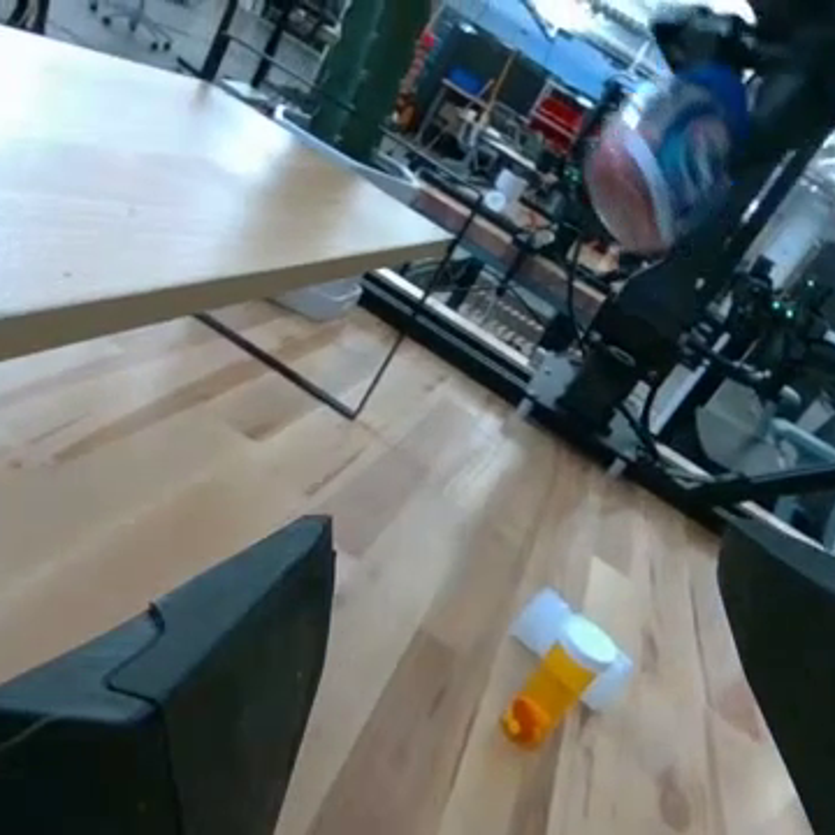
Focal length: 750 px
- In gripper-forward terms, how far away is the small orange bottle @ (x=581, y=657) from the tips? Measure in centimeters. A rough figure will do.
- 17 centimeters ahead.
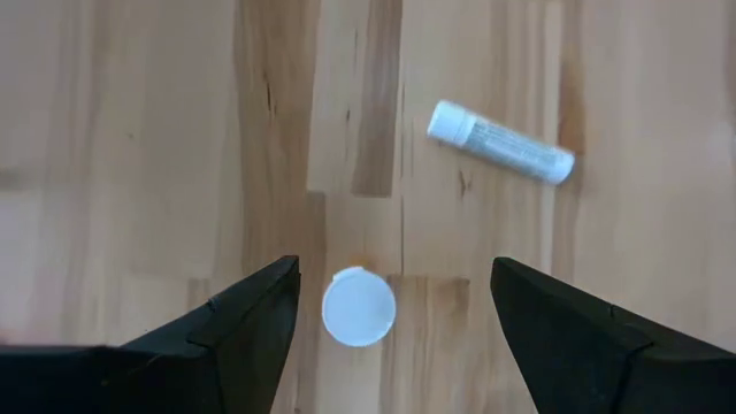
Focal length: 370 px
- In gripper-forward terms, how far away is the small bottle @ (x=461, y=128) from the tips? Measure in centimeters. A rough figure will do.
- 9 centimeters ahead.
